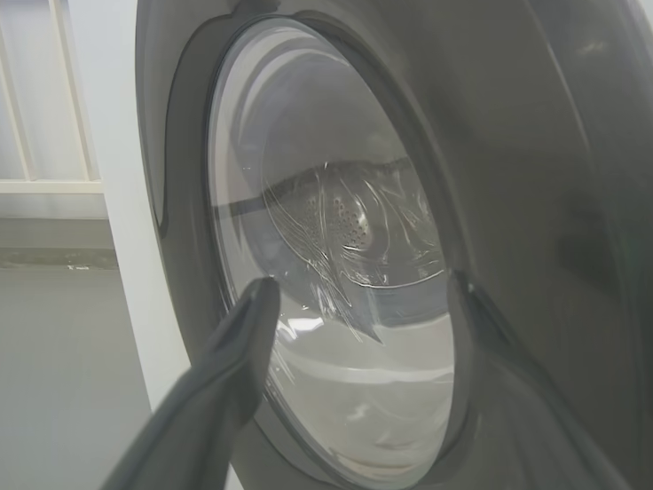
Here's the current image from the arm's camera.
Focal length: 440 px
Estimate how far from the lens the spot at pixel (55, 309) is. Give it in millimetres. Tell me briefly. Along the camera's viewing axis, the spot at pixel (55, 309) is 1205 millimetres out.
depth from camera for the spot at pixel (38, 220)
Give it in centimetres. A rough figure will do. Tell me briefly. The estimated depth of the spot at pixel (38, 220) from the camera is 162 centimetres.
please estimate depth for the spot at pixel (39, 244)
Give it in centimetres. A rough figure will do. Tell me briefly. In camera coordinates, the spot at pixel (39, 244) has a depth of 145 centimetres.
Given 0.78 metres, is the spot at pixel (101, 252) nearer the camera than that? No
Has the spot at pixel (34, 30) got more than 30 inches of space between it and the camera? Yes
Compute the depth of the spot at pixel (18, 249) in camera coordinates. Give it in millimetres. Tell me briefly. The spot at pixel (18, 249) is at a depth of 1444 millimetres.
